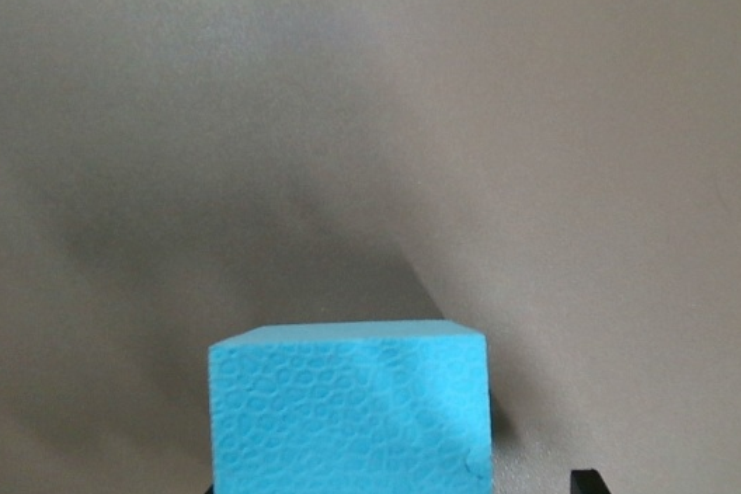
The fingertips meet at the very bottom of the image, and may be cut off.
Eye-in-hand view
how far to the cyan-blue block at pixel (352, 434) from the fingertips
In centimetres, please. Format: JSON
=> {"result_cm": 5.7}
